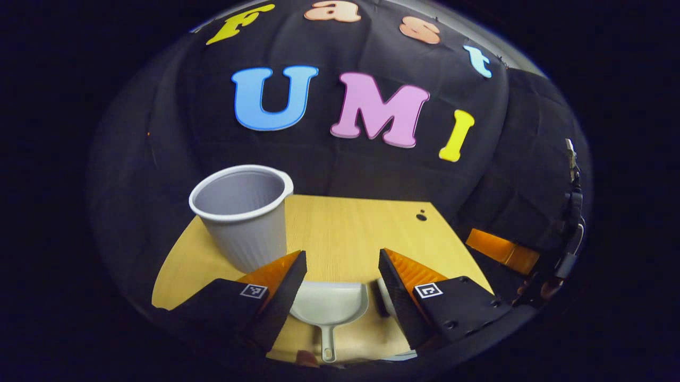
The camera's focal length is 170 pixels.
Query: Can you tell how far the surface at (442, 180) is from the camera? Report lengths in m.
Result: 0.591
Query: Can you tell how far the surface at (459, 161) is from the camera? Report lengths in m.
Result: 0.535
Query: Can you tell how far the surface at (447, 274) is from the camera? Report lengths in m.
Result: 0.377
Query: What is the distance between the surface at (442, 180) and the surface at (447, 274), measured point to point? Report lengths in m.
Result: 0.408
